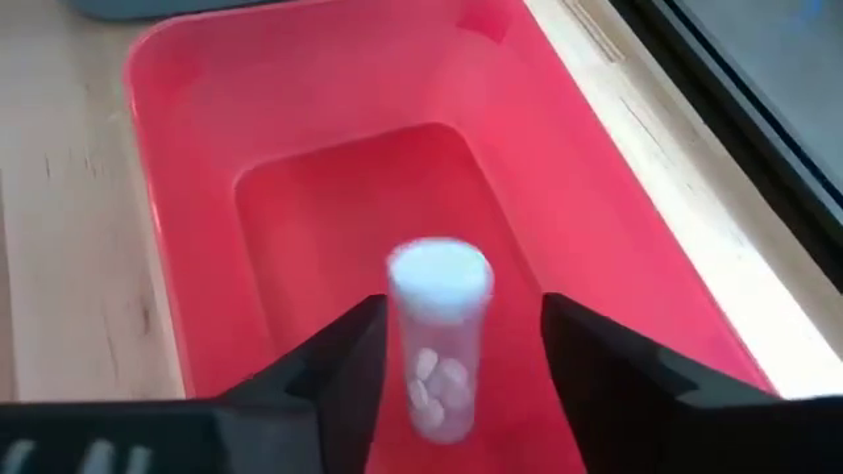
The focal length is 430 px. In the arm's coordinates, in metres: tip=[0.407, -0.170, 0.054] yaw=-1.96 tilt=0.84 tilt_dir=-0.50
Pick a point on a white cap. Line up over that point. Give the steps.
White cap: at (440, 269)
Where the gripper would land: (471, 312)
Error right in the image ~ -0.008 m
Error up in the image ~ 0.012 m
Image right, in the arm's axes = (cos(yaw), sin(yaw)) = (cos(-1.96), sin(-1.96)) = (-0.379, -0.925)
Image up, in the arm's axes = (-sin(yaw), cos(yaw)) = (0.925, -0.379)
Move = error right * image right + error up * image up = -0.008 * (-0.379, -0.925) + 0.012 * (0.925, -0.379) = (0.014, 0.003) m
Target = tip + move = (0.407, -0.170) + (0.014, 0.003) = (0.421, -0.167) m
Length of the move = sqrt(0.014**2 + 0.003**2) = 0.014 m
Lined up before the move (within 0.02 m)? 0.014 < 0.02, so yes
